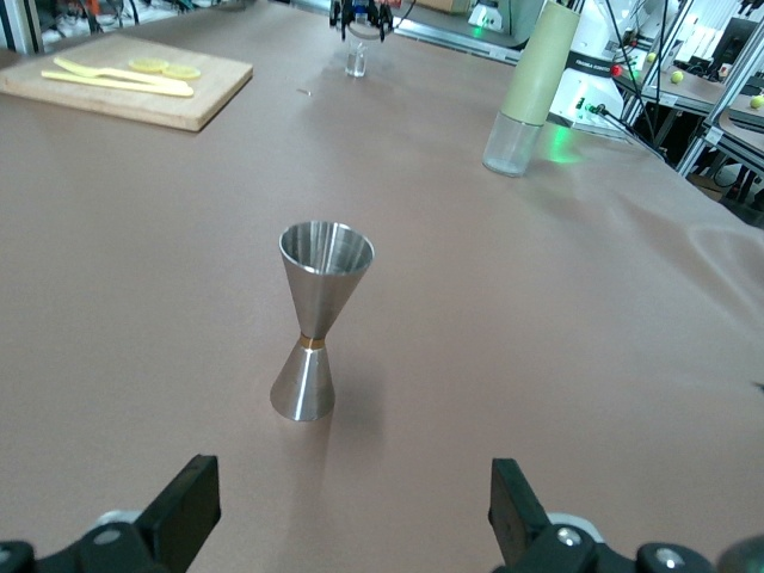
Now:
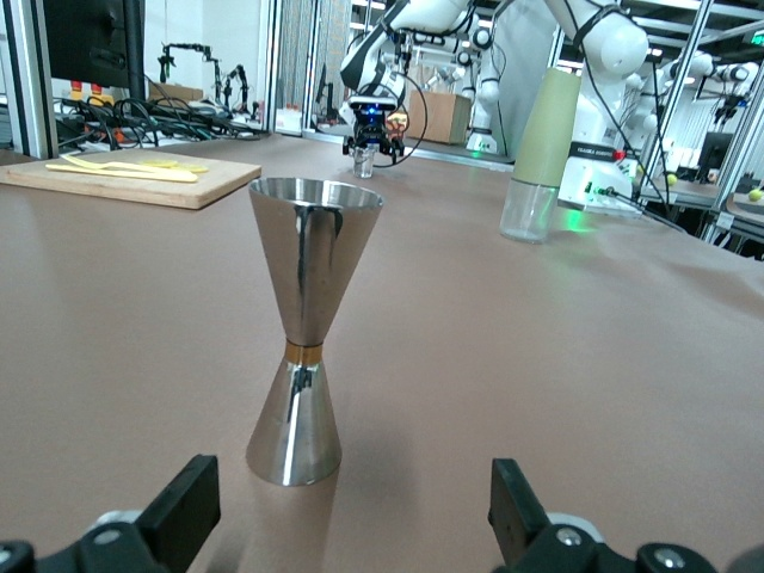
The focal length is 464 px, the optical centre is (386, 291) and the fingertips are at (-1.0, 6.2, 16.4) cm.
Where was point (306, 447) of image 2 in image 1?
[311, 398]
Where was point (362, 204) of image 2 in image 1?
[358, 263]
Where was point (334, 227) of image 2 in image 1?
[338, 282]
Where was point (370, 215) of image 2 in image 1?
[363, 271]
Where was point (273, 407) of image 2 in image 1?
[290, 373]
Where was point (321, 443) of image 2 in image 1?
[322, 396]
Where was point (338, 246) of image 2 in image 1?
[340, 290]
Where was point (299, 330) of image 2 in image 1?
[311, 330]
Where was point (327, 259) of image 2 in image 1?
[332, 298]
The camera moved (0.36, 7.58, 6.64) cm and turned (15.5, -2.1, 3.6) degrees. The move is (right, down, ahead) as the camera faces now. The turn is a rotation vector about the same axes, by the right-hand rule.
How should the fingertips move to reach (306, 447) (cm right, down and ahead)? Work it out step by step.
Match in image 1: (311, 398)
Lens distortion: small
With the camera's turn undone = (311, 398) rotated by (-15.5, 2.1, -3.6) degrees = (333, 546)
Shift in y = 546 − 447 = 99 px
Pixels from centre = 546 − 291 = 255 px
Depth = (focal length × move down − pixels from centre × move ahead) / shift = (464 × 7.58 − 255 × 6.64) / 99 = (3517.12 − 1693.2) / 99 = 1823.92 / 99 = 18.4 cm
Right of the camera = (x − centre x) × depth / focal length = (306 − 386) × 18.4 / 464 = -3.2 cm
Down from the camera = (y − centre y) × depth / focal length = (447 − 291) × 18.4 / 464 = 6.2 cm
From the fingertips = (right, down, depth) − fingertips = (-3.2, 6.2, 18.4) − (-1.0, 6.2, 16.4) = (-2.2, 0.0, 2.0) cm
If I closed now, would that point be between the fingertips? no
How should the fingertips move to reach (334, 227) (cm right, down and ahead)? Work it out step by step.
Match in image 1: (338, 282)
Lens distortion: small
With the camera's turn undone = (338, 282) rotated by (-15.5, 2.1, -3.6) degrees = (357, 412)
Shift in y = 412 − 227 = 185 px
Pixels from centre = 412 − 291 = 121 px
Depth = (focal length × move down − pixels from centre × move ahead) / shift = (464 × 7.58 − 121 × 6.64) / 185 = (3517.12 − 803.44) / 185 = 2713.68 / 185 = 14.7 cm
Right of the camera = (x − centre x) × depth / focal length = (334 − 386) × 14.7 / 464 = -1.6 cm
Down from the camera = (y − centre y) × depth / focal length = (227 − 291) × 14.7 / 464 = -2.0 cm
From the fingertips = (right, down, depth) − fingertips = (-1.6, -2.0, 14.7) − (-1.0, 6.2, 16.4) = (-0.6, -8.2, -1.7) cm
If I closed now, would that point be between the fingertips? no
